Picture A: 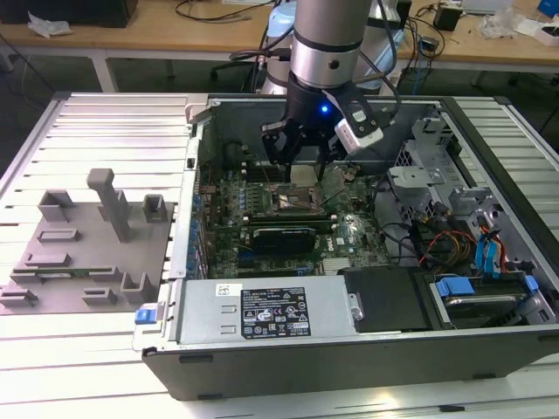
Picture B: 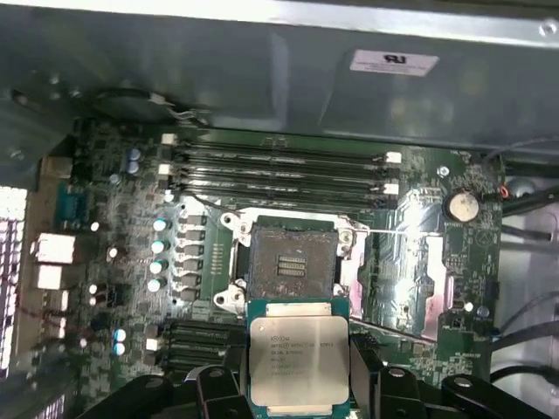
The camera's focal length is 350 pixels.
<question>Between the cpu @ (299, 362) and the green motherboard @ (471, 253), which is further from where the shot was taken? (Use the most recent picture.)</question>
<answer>the green motherboard</answer>
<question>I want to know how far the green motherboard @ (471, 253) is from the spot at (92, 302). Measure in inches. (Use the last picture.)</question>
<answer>about 10.3 in</answer>
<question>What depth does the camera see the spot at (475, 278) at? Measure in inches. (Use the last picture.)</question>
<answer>about 9.4 in</answer>
